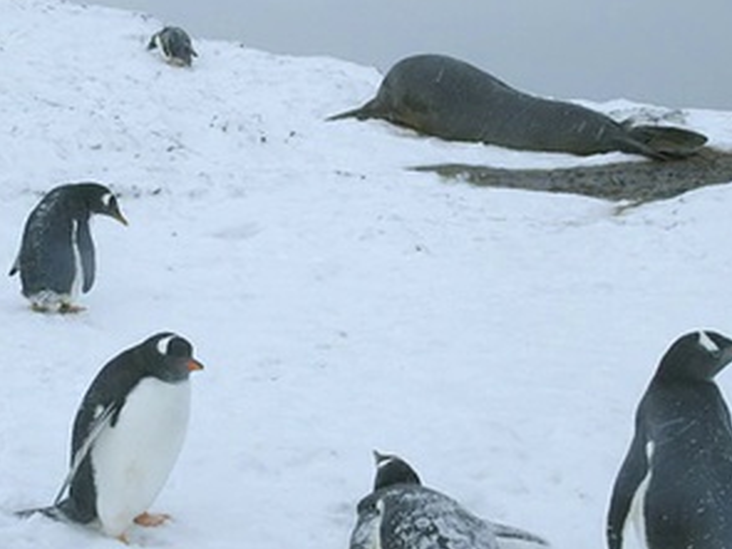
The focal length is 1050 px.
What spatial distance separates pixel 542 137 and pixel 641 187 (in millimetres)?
3218

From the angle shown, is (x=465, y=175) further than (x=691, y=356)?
Yes

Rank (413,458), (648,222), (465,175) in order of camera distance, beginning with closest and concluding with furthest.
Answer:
(413,458) → (648,222) → (465,175)

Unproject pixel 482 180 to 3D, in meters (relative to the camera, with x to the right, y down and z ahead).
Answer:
(1.63, -1.35, 15.21)

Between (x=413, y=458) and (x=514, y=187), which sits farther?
(x=514, y=187)

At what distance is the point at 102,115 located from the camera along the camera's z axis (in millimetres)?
16407

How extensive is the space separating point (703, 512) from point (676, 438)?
0.41m

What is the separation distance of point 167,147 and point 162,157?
43 centimetres

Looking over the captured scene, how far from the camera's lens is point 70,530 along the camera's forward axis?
5.70 metres

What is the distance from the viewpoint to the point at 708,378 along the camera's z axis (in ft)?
19.9

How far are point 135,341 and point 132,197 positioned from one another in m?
5.21

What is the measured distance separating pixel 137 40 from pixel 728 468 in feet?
58.9

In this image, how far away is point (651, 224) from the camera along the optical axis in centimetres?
1254

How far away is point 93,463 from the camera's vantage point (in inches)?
220

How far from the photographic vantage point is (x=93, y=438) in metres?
5.61

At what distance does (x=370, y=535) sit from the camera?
5.64 metres

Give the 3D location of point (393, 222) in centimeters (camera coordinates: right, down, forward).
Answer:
(33, -65, 1314)

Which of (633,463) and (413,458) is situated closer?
(633,463)

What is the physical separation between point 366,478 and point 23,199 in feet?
25.6

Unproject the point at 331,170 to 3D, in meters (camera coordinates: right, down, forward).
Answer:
(-0.52, -1.55, 15.63)

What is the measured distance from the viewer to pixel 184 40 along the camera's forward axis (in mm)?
20321

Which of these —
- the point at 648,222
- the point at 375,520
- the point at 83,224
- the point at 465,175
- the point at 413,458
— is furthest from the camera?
the point at 465,175

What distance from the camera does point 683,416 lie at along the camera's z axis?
591 centimetres
